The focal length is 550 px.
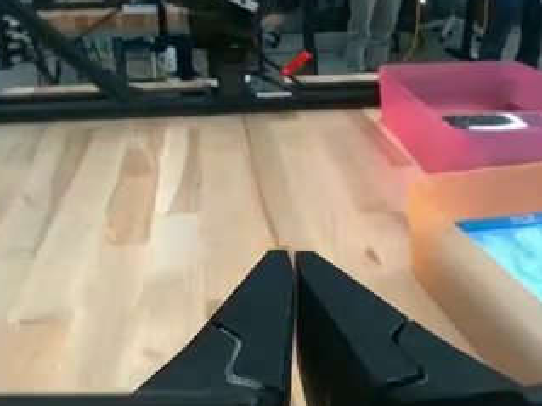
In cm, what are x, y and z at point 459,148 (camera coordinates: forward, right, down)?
(47.2, 15.9, -4.6)

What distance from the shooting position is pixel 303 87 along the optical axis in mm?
789

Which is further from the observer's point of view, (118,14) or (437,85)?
(118,14)

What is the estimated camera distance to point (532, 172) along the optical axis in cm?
41.3

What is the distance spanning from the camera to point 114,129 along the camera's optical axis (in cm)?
69.1

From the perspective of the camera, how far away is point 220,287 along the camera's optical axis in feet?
1.28

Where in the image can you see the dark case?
(493,121)

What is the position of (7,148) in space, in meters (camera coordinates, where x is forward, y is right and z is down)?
(0.628, -0.307, -0.063)

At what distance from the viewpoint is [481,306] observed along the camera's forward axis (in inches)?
12.46

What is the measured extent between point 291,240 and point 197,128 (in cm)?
29.2

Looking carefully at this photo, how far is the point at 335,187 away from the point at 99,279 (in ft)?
0.79

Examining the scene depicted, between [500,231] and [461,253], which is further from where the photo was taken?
[500,231]

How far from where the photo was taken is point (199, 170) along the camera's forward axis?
0.57 m

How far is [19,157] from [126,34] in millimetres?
1139

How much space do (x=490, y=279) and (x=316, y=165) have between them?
299 millimetres

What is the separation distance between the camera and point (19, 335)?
34.3cm

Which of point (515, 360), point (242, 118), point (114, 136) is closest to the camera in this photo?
point (515, 360)

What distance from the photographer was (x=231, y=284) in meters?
0.39
